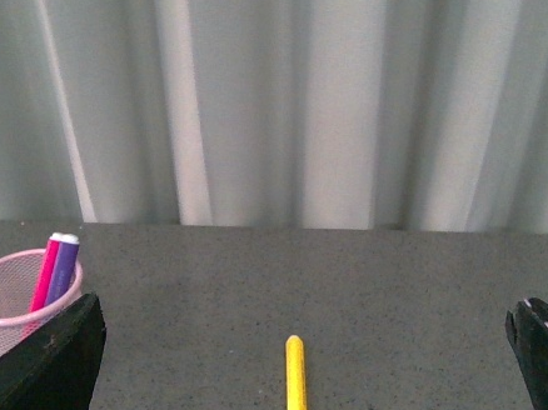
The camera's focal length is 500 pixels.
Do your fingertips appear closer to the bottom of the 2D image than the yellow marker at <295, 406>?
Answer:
No.
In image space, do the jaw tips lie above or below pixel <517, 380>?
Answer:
Above.
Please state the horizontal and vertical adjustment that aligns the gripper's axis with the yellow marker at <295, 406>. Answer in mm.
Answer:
20 mm to the right and 268 mm down.
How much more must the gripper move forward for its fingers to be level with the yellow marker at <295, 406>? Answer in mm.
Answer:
181 mm.
